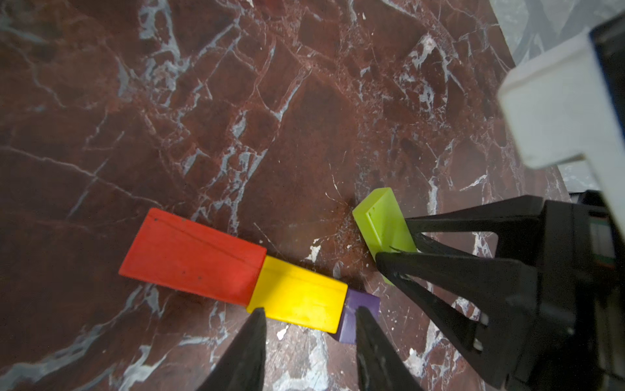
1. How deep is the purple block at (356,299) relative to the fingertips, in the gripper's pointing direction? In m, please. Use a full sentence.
Counting only the direction the gripper points, the purple block at (356,299) is ahead of the jaw tips by 0.038 meters.
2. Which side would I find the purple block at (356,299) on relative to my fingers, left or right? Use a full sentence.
Relative to the end effector, the purple block at (356,299) falls on the right.
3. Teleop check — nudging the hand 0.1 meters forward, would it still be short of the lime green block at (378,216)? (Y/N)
N
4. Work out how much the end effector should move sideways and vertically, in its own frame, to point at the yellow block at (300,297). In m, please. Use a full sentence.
The sideways and vertical offset from the gripper's axis to the yellow block at (300,297) is 0.006 meters left and 0.021 meters down.
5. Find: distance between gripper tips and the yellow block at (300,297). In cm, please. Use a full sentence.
From the fingertips, the distance to the yellow block at (300,297) comes to 3.5 centimeters.
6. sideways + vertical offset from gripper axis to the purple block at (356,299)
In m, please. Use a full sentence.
In the gripper's frame, pointing the fingers straight at the purple block at (356,299) calls for a shift of 0.031 meters right and 0.035 meters down.
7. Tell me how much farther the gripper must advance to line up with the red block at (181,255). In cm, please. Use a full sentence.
Moving straight along its axis, the tool tip reaches the level of the red block at (181,255) after 2.0 centimeters.
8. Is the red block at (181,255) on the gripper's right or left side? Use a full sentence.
Measured against the claw, the red block at (181,255) lies left.
